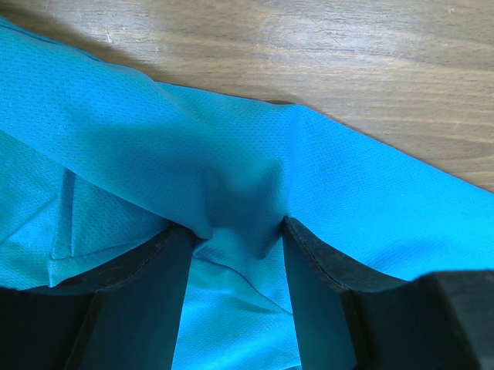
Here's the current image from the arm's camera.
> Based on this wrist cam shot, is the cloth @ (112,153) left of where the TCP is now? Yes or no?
yes
